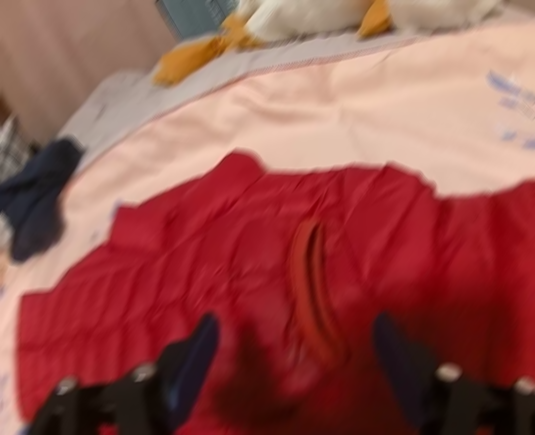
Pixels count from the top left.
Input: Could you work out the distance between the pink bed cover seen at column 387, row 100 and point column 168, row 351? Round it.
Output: About 32 cm
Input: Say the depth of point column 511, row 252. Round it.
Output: About 11 cm
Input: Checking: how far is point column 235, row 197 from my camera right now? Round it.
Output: About 24 cm
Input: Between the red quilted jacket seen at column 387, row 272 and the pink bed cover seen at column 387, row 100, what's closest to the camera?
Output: The red quilted jacket
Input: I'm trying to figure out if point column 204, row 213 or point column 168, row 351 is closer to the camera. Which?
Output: Point column 168, row 351
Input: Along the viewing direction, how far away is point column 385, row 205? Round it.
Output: About 16 cm
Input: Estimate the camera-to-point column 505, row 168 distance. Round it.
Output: About 17 cm
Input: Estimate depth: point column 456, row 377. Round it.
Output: About 6 cm
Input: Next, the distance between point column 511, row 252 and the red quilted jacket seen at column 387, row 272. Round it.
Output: About 7 cm
